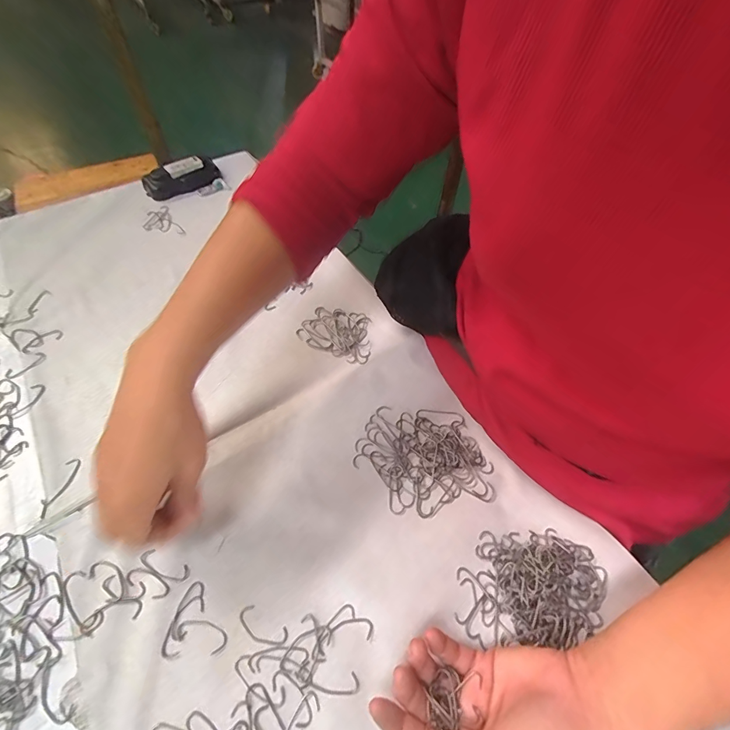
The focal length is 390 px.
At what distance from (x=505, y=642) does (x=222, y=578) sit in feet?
0.698

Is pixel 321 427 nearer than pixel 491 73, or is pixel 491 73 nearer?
pixel 491 73

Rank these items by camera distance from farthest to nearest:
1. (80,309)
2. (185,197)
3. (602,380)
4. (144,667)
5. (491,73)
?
(185,197) → (80,309) → (144,667) → (602,380) → (491,73)

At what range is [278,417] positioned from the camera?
1.225 ft

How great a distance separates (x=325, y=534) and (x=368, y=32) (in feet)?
1.125

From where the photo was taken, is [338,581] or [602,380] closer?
[602,380]

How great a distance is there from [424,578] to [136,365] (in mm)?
254

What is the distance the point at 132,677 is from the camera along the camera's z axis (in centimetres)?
26.3

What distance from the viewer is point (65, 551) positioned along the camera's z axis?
0.997 feet

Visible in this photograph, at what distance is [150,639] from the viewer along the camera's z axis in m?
0.275

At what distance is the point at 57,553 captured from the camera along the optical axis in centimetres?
30.3

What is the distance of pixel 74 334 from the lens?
1.395 feet

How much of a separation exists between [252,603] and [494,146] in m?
0.331

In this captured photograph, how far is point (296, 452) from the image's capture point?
353 mm

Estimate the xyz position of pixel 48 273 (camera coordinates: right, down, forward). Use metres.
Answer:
(-0.381, -0.111, 0.470)

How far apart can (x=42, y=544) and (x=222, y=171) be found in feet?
1.865

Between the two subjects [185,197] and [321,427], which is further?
[185,197]

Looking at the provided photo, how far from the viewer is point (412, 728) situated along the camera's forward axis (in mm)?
234

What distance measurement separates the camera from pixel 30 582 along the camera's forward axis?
0.955 feet

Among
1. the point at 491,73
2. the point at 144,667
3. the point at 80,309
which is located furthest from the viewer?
the point at 80,309

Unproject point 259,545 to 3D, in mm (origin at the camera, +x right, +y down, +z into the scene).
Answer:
(-84, 143, 309)

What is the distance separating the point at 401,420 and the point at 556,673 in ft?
0.693

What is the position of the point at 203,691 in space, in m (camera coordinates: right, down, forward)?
(-0.108, 0.218, 0.260)
